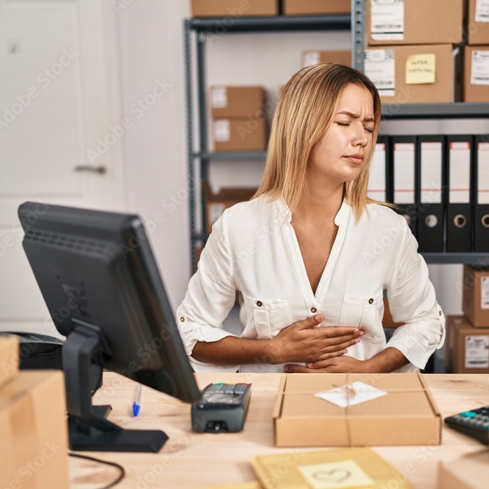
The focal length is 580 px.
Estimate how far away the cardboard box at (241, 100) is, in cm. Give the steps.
Edges: (209, 102), (266, 100)
Actual size ≈ 24.5 cm
Size in the image = √((266 - 209)² + (102 - 100)²) = 57 px
Depth = focal length · actual size / size in the image = 580 · 24.5 / 57 = 249.3 cm
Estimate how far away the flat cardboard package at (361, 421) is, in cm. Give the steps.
Edges: (273, 412), (439, 410)
Actual size ≈ 23.4 cm
Size in the image = √((439 - 273)² + (412 - 410)²) = 166 px
Depth = focal length · actual size / size in the image = 580 · 23.4 / 166 = 81.8 cm
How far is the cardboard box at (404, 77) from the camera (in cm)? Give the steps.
Edges: (363, 71), (454, 69)
Actual size ≈ 29.9 cm
Size in the image = √((454 - 363)² + (71 - 69)²) = 91 px
Depth = focal length · actual size / size in the image = 580 · 29.9 / 91 = 190.6 cm
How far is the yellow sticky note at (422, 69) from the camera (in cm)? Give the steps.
Edges: (420, 53), (420, 84)
Actual size ≈ 10.1 cm
Size in the image = 84 - 53 = 31 px
Depth = focal length · actual size / size in the image = 580 · 10.1 / 31 = 189.0 cm
